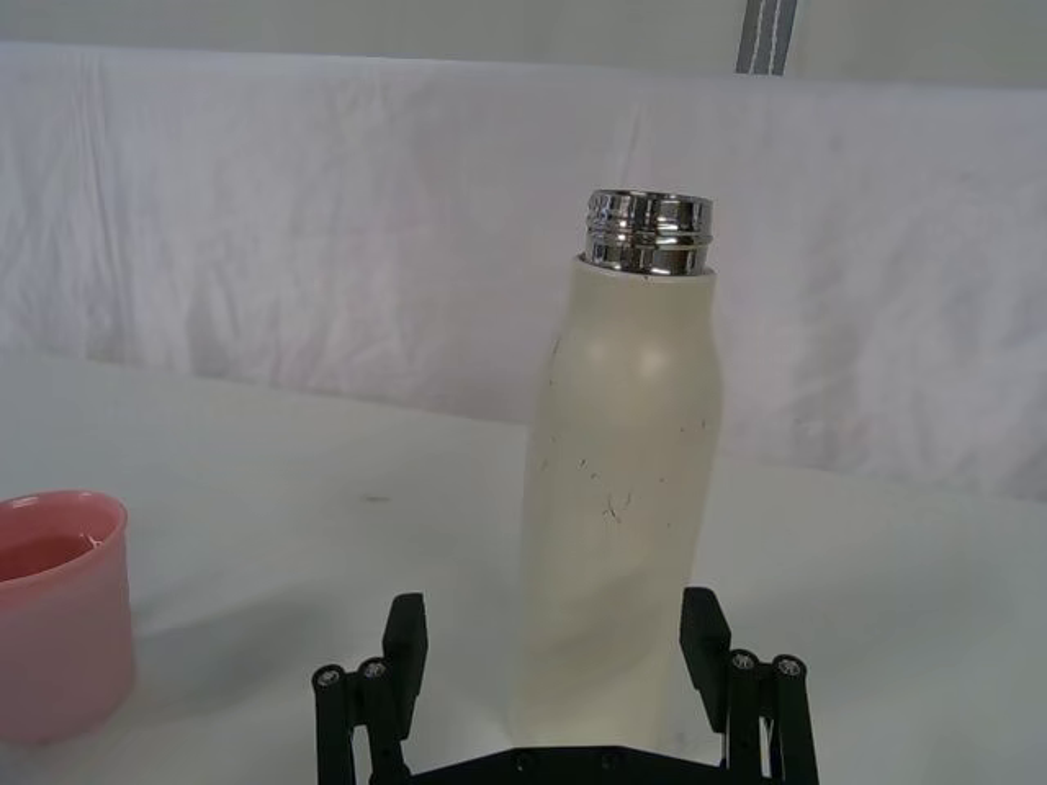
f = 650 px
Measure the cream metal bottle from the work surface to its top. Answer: Roughly 22.3 cm.
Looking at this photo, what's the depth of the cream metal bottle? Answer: Roughly 20.1 cm.
